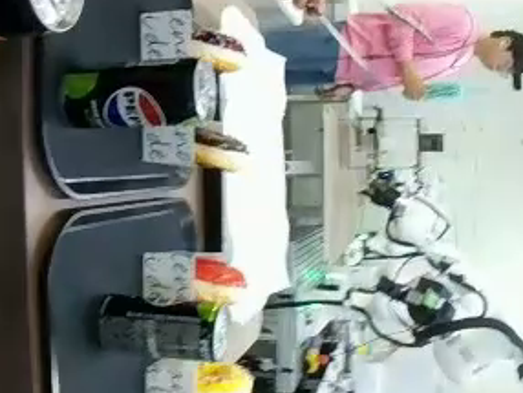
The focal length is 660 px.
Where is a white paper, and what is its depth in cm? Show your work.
Position in the image: (167, 30)
Endpoints: (141, 35), (191, 35)
Size in pixels = 191 − 141 = 50 px
Physical size ≈ 5.1 cm
Distance = focal length × physical size ÷ size in pixels = 660 × 5.1 ÷ 50 = 67.3 cm
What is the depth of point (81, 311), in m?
0.549
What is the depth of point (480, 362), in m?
1.081
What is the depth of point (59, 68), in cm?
50.8
